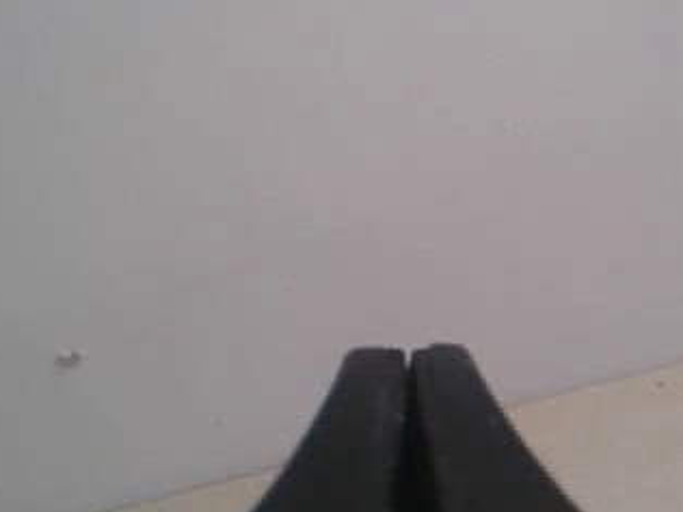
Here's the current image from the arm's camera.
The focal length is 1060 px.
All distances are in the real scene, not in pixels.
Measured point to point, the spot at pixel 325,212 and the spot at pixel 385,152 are six centimetres apart.
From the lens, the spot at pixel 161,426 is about seventy-nine centimetres away.
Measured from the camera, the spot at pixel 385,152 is sixty-seven centimetres away.
